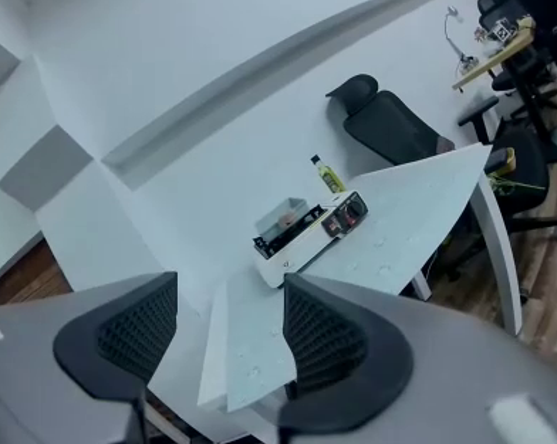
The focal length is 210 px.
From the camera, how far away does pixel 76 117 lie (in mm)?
572

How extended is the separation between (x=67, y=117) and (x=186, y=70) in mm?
548

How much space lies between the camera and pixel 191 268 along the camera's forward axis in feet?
2.955

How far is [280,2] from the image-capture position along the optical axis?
2.559 ft

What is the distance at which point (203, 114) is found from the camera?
87.4 cm

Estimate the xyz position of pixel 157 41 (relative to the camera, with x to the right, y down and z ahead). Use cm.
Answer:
(-52.7, -82.0, 65.3)

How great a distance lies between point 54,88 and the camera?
0.473 meters

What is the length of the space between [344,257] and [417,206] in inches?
7.63

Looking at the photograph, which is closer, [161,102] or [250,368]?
[250,368]

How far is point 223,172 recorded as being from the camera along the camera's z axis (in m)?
0.910

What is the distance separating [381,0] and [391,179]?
1.467 meters

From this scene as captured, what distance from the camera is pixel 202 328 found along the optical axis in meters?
0.740

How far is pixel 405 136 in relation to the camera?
36.33 inches

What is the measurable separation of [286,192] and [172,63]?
2.564ft

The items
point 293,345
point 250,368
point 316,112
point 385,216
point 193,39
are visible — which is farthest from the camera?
point 316,112

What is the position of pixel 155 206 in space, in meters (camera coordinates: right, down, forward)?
(-0.538, -0.052, 0.849)

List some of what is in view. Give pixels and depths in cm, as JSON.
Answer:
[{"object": "stove", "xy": [297, 234], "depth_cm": 57.1}]
